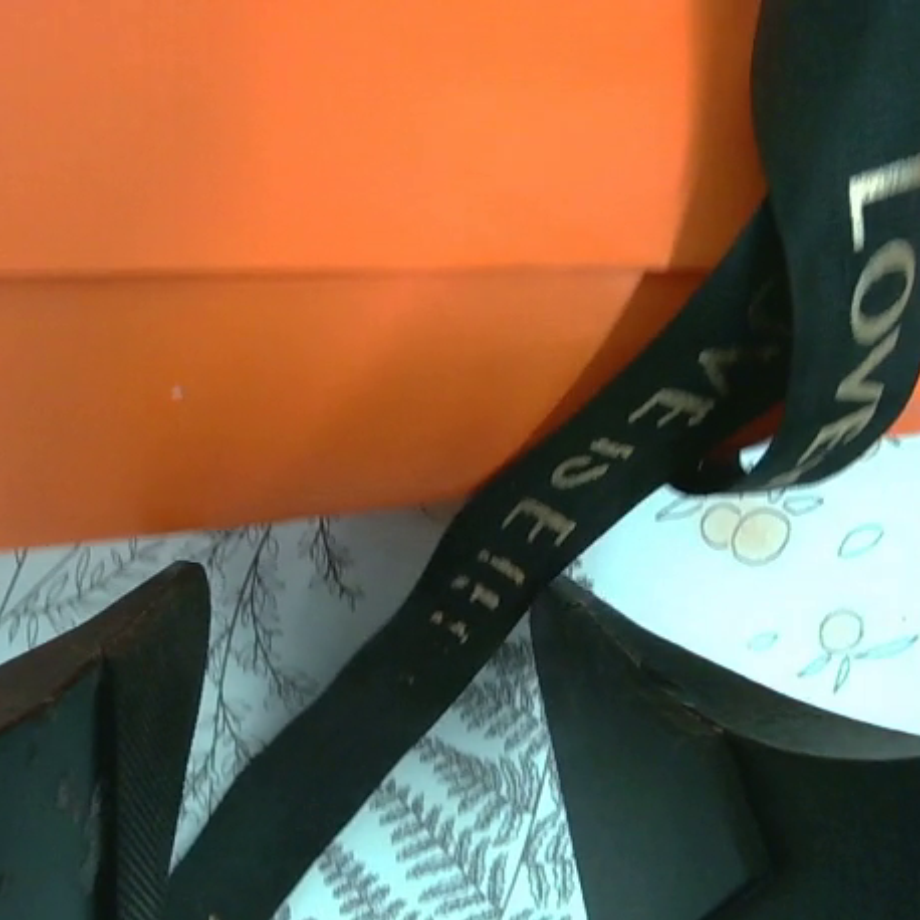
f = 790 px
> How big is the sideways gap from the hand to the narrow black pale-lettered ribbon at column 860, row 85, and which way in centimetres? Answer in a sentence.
It's 5.2 cm to the right.
